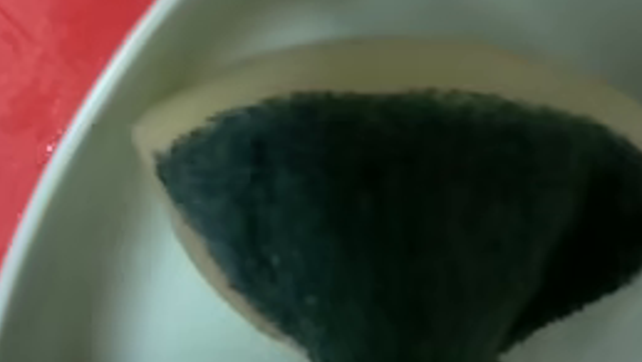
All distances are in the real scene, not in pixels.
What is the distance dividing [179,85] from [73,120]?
13mm

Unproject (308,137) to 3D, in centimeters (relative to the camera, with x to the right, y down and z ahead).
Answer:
(-0.1, -0.4, 7.6)

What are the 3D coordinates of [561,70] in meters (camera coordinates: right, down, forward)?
(0.030, -0.014, 0.099)

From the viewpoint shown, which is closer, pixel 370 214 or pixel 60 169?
pixel 370 214

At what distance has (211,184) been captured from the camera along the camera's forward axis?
0.081 m

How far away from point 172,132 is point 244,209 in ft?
0.044

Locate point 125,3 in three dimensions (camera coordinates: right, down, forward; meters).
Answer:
(-0.022, -0.020, 0.092)

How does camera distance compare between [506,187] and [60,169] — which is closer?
[506,187]

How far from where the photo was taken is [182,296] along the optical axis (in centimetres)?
9.7

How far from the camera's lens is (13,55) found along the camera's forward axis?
9.2cm

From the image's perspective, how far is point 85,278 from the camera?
0.310 ft

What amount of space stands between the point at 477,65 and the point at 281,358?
0.139ft

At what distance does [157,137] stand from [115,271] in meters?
0.017

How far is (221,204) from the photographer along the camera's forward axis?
8.0 centimetres

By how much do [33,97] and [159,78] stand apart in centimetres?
1.4

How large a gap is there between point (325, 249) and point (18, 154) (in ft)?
0.134

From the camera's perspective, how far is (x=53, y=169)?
94mm

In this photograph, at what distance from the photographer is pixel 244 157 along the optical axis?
3.10 inches

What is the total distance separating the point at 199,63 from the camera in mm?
90

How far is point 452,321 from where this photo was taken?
2.91 inches
